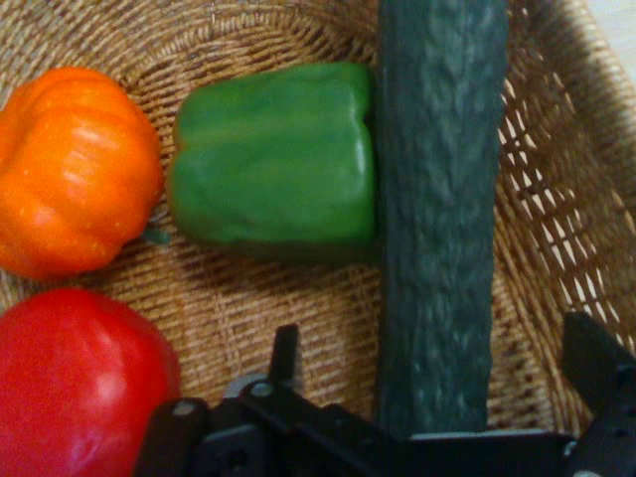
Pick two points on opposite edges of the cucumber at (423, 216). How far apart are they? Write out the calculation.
Actual size ≈ 3.3 cm
Edges: (381, 215), (493, 220)
Size in the image = sqrt((493 - 381)^2 + (220 - 215)^2) = 112 px
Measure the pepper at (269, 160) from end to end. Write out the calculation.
Actual size ≈ 6.3 cm
Edges: (268, 72), (272, 254)
Size in the image = sqrt((272 - 268)^2 + (254 - 72)^2) = 182 px
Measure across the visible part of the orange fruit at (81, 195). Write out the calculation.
Actual size ≈ 7.6 cm
Edges: (81, 68), (81, 272)
Size in the image = 272 - 68 = 204 px
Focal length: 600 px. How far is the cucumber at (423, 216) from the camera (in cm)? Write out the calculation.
Depth = focal length * actual size / size in the image = 600 * 3.3 / 112 = 17.7 cm
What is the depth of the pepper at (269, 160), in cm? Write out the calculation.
Depth = focal length * actual size / size in the image = 600 * 6.3 / 182 = 20.8 cm
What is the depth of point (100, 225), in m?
0.21
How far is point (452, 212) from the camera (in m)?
0.17
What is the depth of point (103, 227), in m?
0.21
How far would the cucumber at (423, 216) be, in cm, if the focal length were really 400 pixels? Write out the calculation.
Depth = focal length * actual size / size in the image = 400 * 3.3 / 112 = 11.8 cm
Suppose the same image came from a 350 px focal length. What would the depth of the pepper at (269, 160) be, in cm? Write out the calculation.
Depth = focal length * actual size / size in the image = 350 * 6.3 / 182 = 12.1 cm
